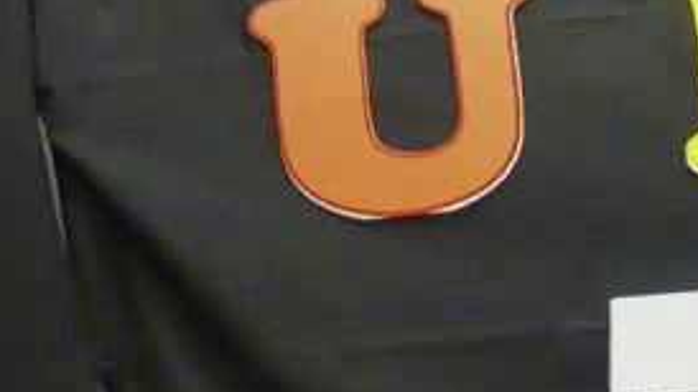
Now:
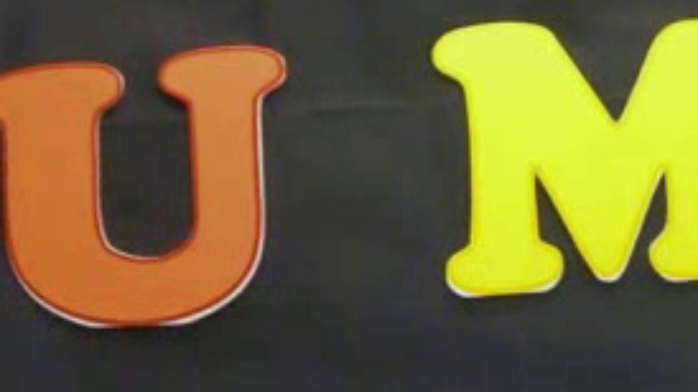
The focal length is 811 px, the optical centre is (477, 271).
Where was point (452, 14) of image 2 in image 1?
out of view
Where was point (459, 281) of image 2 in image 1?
out of view
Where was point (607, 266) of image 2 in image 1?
out of view
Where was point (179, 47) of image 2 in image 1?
out of view
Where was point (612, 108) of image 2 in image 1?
out of view
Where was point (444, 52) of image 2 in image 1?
out of view
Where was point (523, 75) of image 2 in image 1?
out of view
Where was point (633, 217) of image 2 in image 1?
out of view
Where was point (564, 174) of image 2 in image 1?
out of view
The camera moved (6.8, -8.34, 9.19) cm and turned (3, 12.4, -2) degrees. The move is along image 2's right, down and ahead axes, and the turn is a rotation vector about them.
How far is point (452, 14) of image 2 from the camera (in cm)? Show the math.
Match in image 1: out of view, so can't triangulate
Estimated depth ≈ 71.7 cm
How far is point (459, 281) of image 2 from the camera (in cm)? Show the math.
Match in image 1: out of view, so can't triangulate
Estimated depth ≈ 73.8 cm
